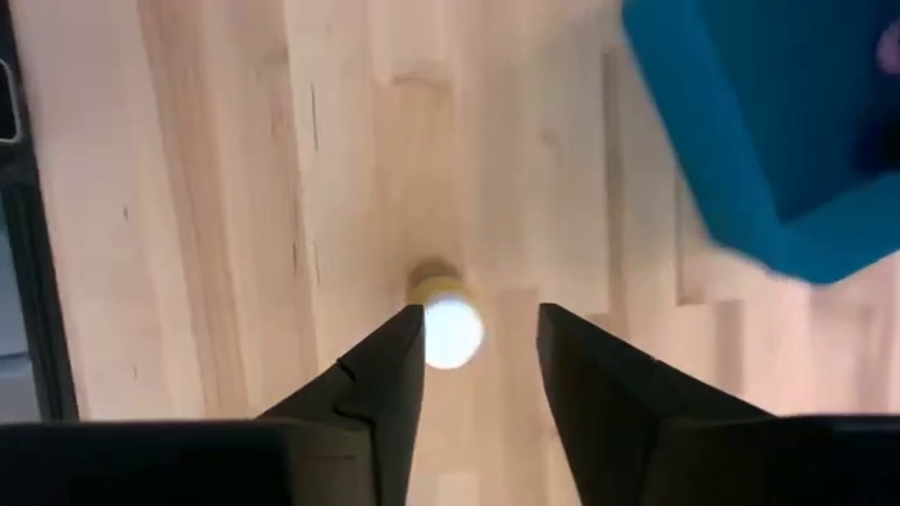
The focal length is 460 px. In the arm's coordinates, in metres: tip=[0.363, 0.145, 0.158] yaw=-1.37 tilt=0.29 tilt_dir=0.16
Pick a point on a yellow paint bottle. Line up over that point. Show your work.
Yellow paint bottle: at (449, 326)
Spot straight below the gripper: (461, 263)
Gap right in the image ≈ -0.009 m
Gap up in the image ≈ -0.014 m
Image right, in the arm's axes = (cos(yaw), sin(yaw)) = (cos(-1.37), sin(-1.37)) = (0.199, -0.980)
Image up, in the arm's axes = (-sin(yaw), cos(yaw)) = (0.980, 0.199)
Move = gap right · image right + gap up · image up = -0.009 · (0.199, -0.980) + (-0.014) · (0.980, 0.199) = (-0.016, 0.006) m
New position = tip + move = (0.363, 0.145) + (-0.016, 0.006) = (0.347, 0.151) m
Length of the move = √((-0.016)² + 0.006²) = 0.017 m
Lined up to begin with (within 0.02 m)? 0.017 < 0.02, so yes
